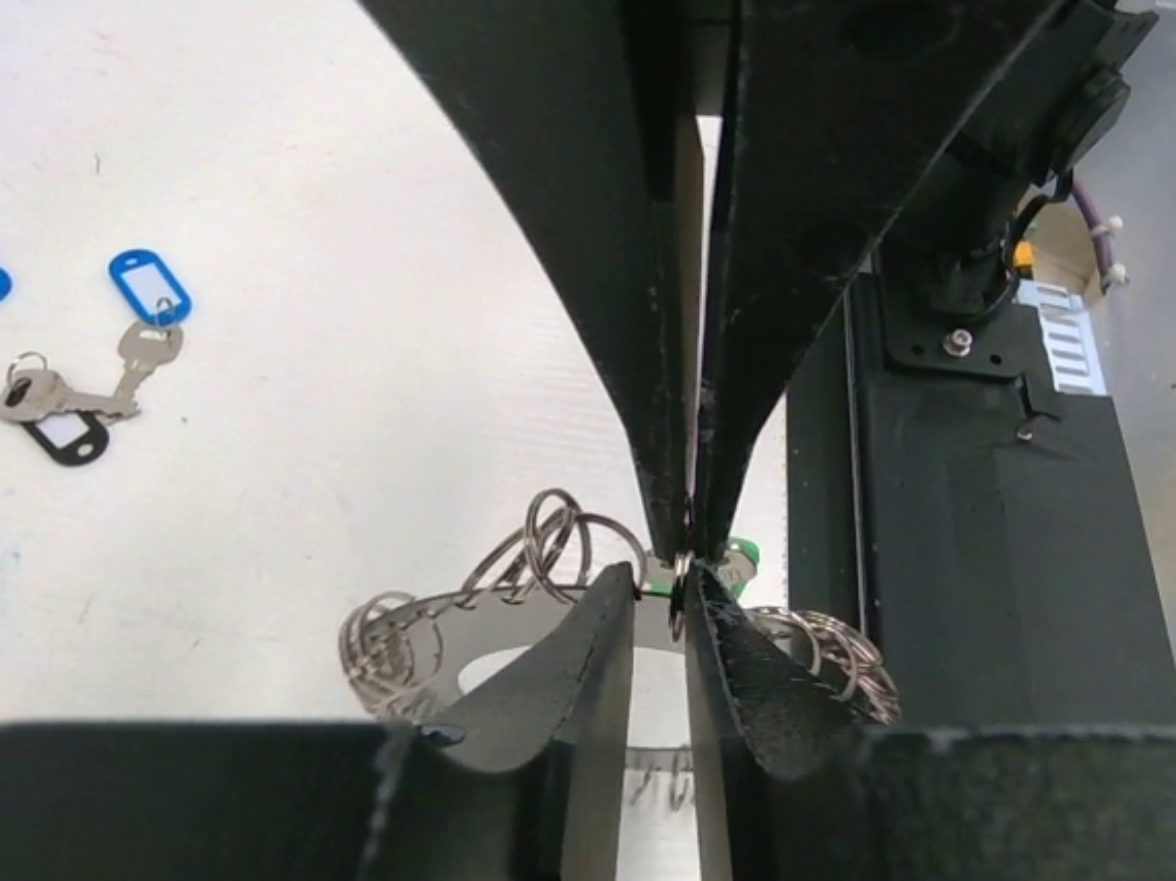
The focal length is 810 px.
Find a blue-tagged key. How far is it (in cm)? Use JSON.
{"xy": [157, 300], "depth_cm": 35.6}
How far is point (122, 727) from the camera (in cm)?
3.4
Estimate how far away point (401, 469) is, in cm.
34.0
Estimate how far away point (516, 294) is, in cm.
38.9
